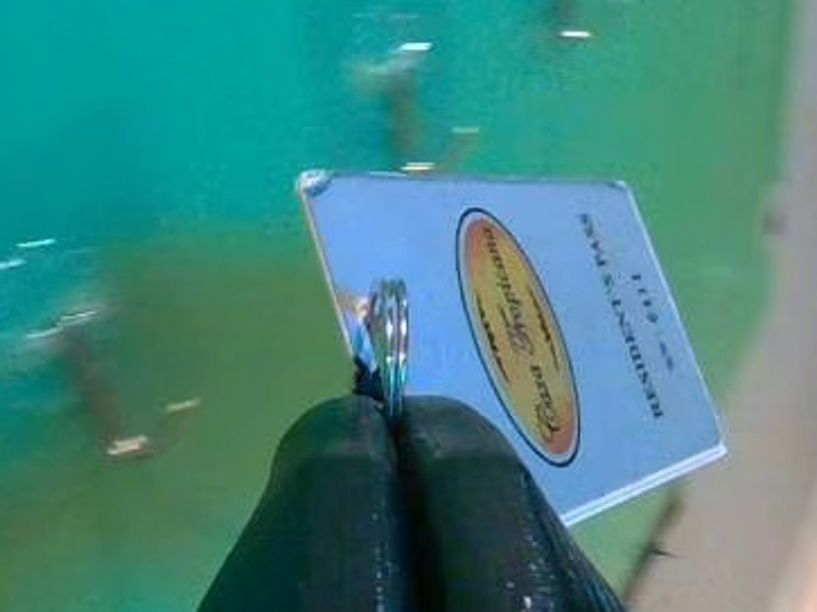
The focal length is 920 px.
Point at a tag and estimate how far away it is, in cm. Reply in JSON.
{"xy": [547, 326], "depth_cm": 14.8}
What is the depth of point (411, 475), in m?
0.078
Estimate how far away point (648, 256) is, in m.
0.173
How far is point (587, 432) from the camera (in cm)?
14.5
